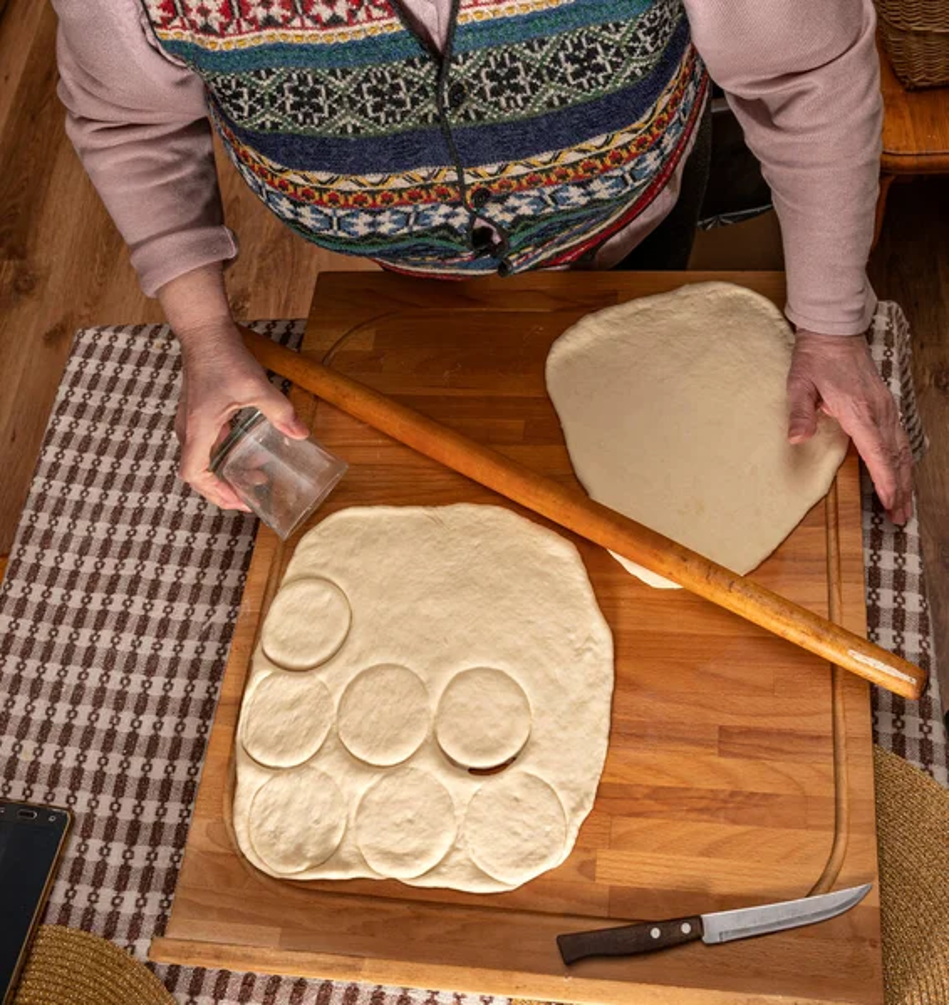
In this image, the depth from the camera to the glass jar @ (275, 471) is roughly 124.2 cm.
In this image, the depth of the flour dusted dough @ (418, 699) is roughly 117.0 cm.
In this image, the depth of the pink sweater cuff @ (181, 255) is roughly 121.4 cm.
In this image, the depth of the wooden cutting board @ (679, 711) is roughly 114.4 cm.
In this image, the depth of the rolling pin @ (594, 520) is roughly 117.6 cm.
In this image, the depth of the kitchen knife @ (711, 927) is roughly 107.1 cm.
